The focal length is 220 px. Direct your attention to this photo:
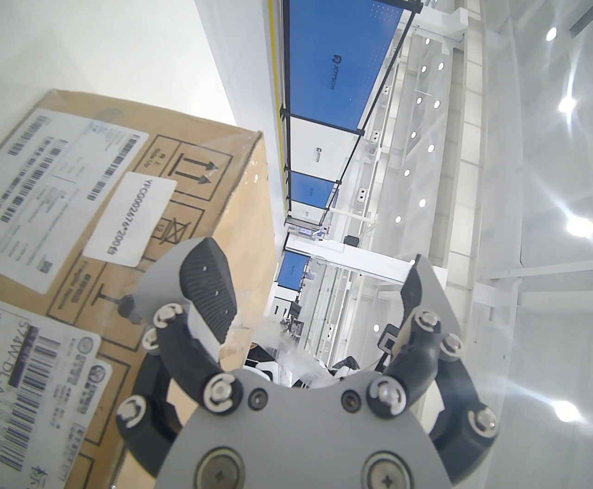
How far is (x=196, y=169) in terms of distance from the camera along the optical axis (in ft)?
0.37

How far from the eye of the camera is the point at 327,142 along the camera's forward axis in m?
3.21

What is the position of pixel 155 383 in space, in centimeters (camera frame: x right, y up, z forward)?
(-5.0, -4.7, 7.2)

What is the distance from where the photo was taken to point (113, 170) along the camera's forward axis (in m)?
0.11

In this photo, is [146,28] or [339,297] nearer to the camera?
[146,28]

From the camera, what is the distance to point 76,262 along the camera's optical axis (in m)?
0.09

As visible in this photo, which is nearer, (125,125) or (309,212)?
(125,125)

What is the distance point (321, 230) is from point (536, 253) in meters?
4.43

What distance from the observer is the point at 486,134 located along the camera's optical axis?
4577 millimetres

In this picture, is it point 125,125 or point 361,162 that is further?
point 361,162

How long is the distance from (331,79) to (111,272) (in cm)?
286.2

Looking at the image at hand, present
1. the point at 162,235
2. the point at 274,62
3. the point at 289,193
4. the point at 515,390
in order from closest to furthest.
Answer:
the point at 162,235
the point at 274,62
the point at 515,390
the point at 289,193

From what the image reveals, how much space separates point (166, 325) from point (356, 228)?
678.3 cm

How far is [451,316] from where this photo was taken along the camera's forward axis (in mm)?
85

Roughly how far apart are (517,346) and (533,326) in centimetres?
42.4

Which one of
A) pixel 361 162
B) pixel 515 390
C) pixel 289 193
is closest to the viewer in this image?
pixel 515 390

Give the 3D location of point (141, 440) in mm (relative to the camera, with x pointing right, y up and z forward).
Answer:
(-46, -56, 58)

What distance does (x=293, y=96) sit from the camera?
2.63 meters

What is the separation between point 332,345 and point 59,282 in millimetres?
7075

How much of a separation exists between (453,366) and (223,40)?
6.240 ft

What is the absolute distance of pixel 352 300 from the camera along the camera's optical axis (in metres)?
6.65

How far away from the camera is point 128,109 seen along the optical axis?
121 mm

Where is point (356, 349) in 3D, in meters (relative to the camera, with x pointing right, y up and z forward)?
(1.515, -2.979, 6.213)
